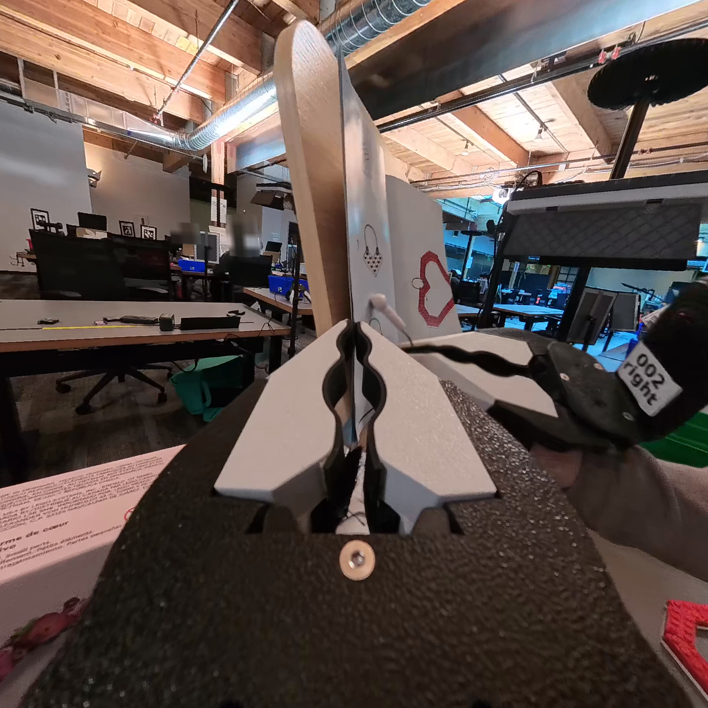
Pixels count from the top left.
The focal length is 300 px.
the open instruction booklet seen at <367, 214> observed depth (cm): 15.3
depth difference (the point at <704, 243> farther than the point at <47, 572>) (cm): 42.1
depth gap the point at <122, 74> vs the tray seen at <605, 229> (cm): 401.6
